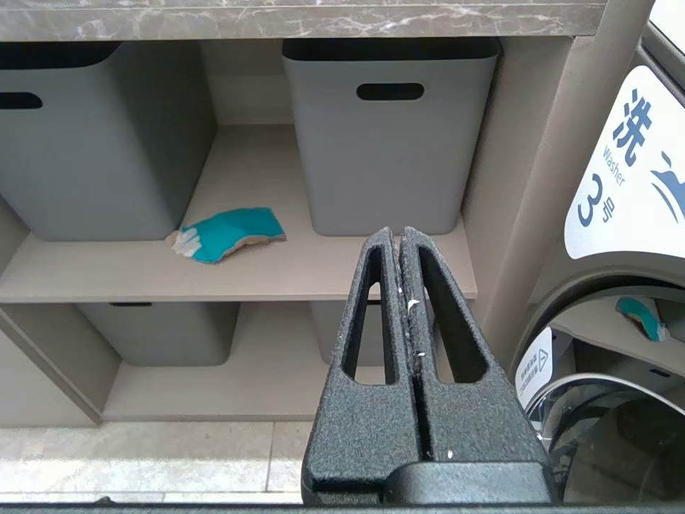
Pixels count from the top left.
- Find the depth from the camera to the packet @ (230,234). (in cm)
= 73.8
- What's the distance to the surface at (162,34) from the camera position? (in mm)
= 358
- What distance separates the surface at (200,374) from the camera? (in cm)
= 105.5
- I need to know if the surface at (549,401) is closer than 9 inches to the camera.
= No
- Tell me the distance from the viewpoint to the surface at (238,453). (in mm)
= 967
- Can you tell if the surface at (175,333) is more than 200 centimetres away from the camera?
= No
